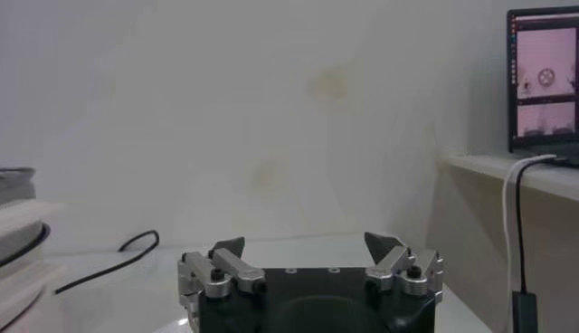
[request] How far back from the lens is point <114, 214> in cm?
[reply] It's roughly 62.3 cm from the lens.
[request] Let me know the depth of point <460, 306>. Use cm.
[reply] Approximately 38.9 cm.
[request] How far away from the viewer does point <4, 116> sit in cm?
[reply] About 58.1 cm from the camera.
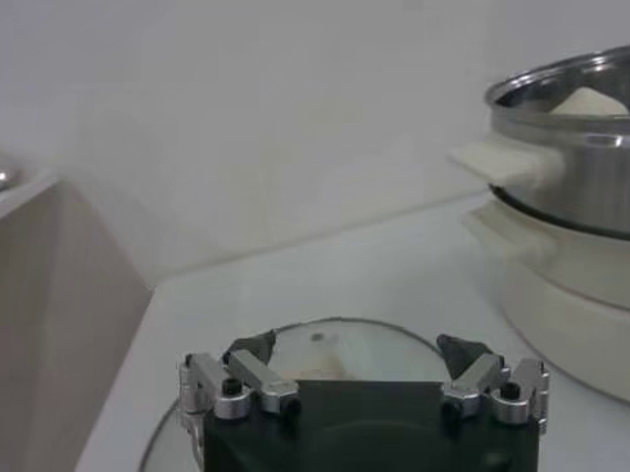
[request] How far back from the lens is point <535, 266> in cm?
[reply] It's roughly 30.9 cm from the lens.
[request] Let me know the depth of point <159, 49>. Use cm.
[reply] Approximately 56.4 cm.
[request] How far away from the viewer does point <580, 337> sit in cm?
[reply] About 30.3 cm from the camera.
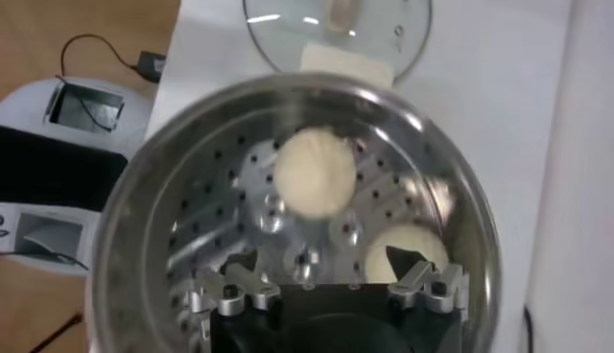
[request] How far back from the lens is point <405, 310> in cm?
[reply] It's roughly 14.8 cm from the lens.
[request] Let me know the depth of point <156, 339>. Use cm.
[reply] Approximately 27.0 cm.
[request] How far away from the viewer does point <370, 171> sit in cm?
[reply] About 30.4 cm from the camera.
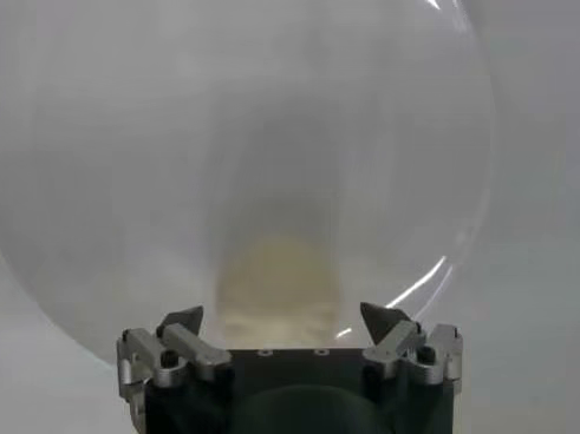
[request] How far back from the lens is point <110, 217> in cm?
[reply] It's roughly 23.7 cm from the lens.
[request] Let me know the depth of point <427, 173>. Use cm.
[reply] Approximately 26.6 cm.
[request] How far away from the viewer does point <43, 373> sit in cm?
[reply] About 24.4 cm from the camera.
